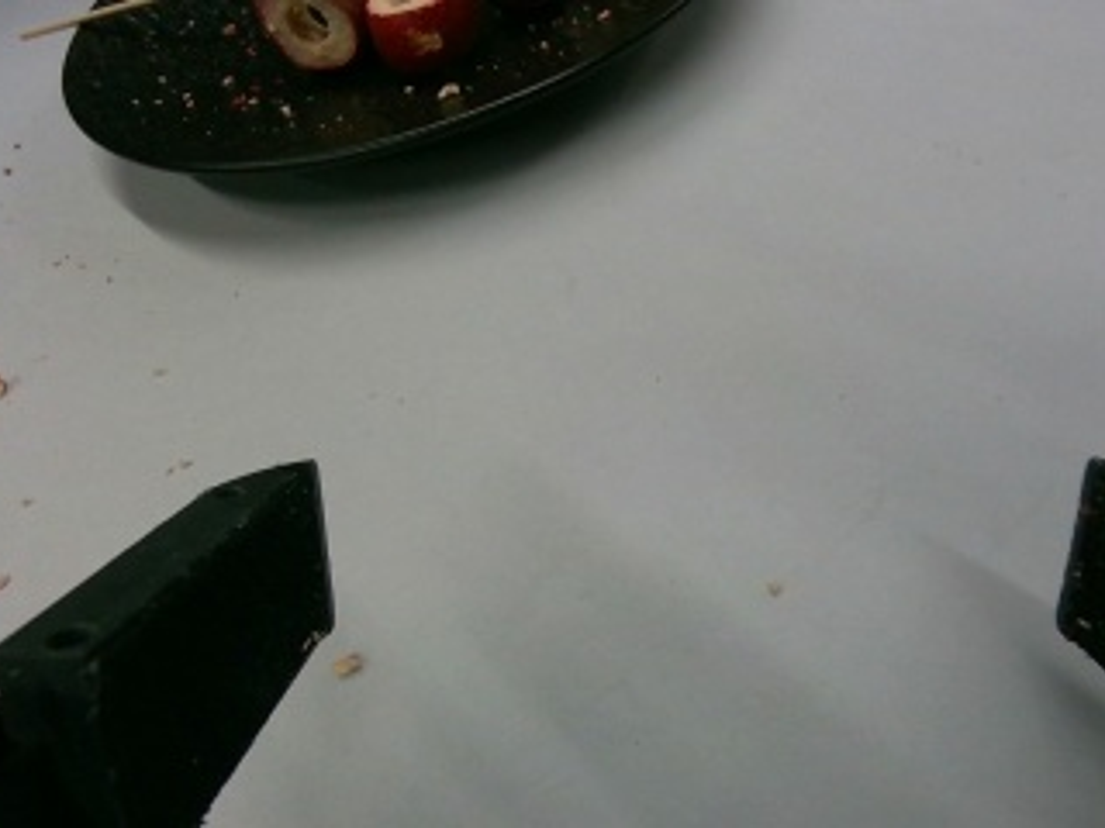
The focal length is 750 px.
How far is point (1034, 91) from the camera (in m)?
0.171
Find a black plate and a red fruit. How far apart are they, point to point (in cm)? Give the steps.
Black plate: at (191, 94), depth: about 20.9 cm
Red fruit: at (409, 36), depth: about 19.3 cm
Difference in the image plane: about 6.6 cm
Depth difference = 20.9 - 19.3 = 1.6 cm
Distance = sqrt(difference in the image plane^2 + depth difference^2) = sqrt(6.6^2 + 1.6^2) = 6.8 cm
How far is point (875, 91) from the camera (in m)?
0.181
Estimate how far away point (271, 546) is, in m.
0.077
